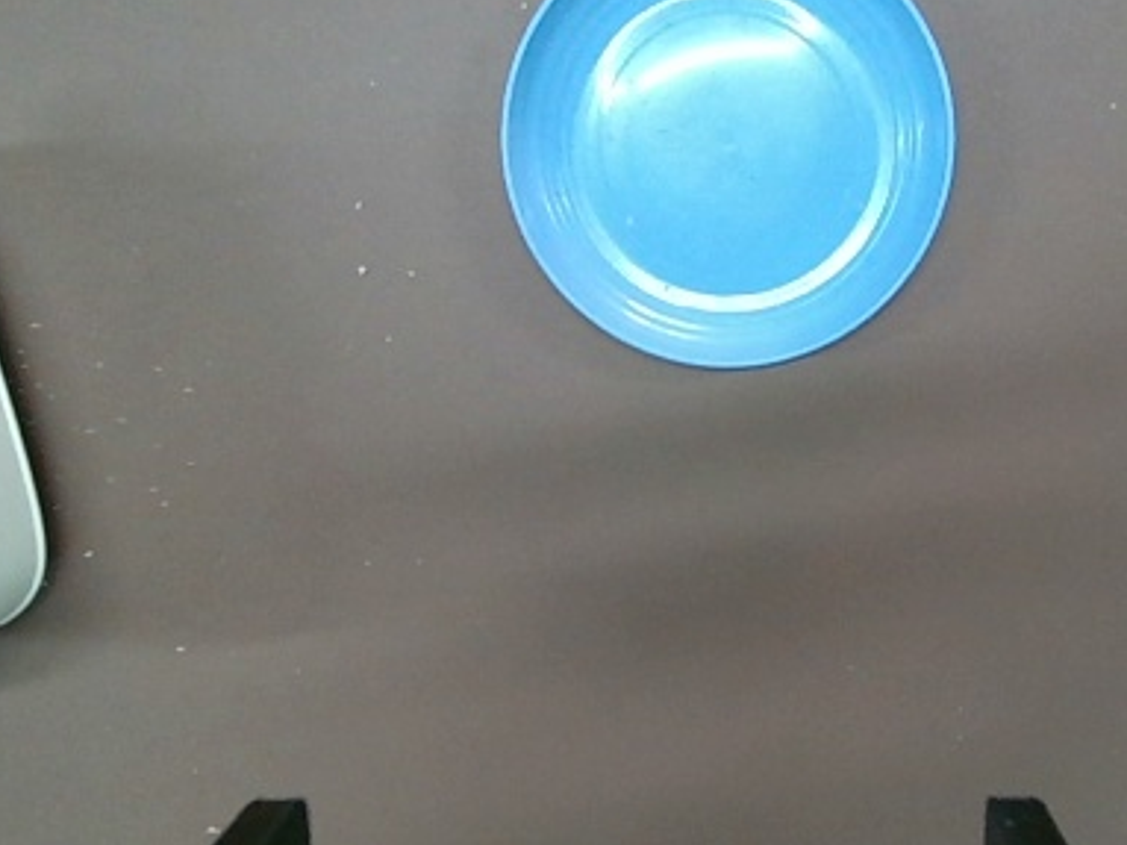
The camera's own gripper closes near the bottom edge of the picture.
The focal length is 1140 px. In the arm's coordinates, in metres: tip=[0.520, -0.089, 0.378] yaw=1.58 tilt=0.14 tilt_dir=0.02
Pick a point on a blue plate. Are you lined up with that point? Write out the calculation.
Blue plate: at (731, 133)
Where the gripper would land: (700, 343)
Gap right in the picture ≈ 0.016 m
Gap up in the picture ≈ 0.094 m
Picture right, in the arm's axes = (cos(yaw), sin(yaw)) = (cos(1.58), sin(1.58)) = (-0.009, 1.000)
Picture up, in the arm's axes = (-sin(yaw), cos(yaw)) = (-1.000, -0.009)
Move = gap right * picture right + gap up * picture up = 0.016 * (-0.009, 1.000) + 0.094 * (-1.000, -0.009) = (-0.094, 0.015) m
Target = tip + move = (0.520, -0.089) + (-0.094, 0.015) = (0.426, -0.074) m
Distance to move = sqrt((-0.094)^2 + 0.015^2) = 0.095 m
Lined up (within 0.02 m)? 0.095 >= 0.02, so no
